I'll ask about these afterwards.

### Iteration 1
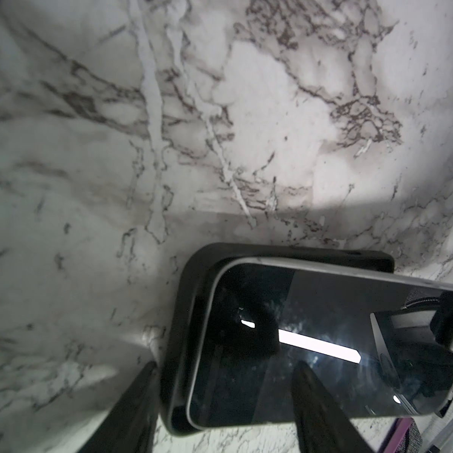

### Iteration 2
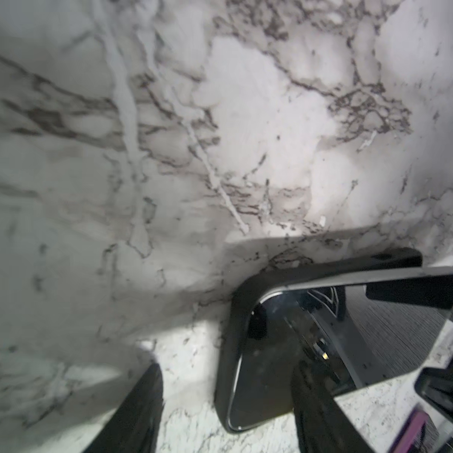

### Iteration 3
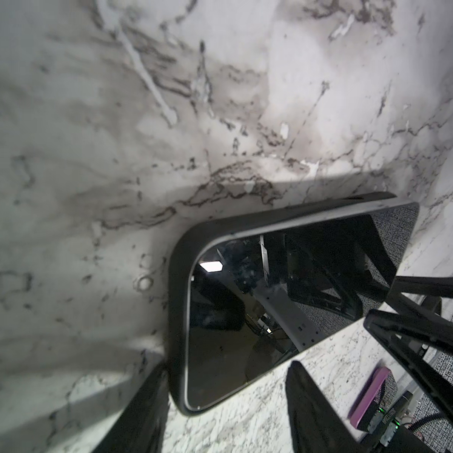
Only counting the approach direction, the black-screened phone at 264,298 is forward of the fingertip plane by 17 mm.
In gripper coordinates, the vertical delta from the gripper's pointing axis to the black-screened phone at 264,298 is 21 mm up.
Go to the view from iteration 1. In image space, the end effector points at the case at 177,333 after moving up.
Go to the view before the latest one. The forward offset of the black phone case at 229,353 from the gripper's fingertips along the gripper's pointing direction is 11 mm.
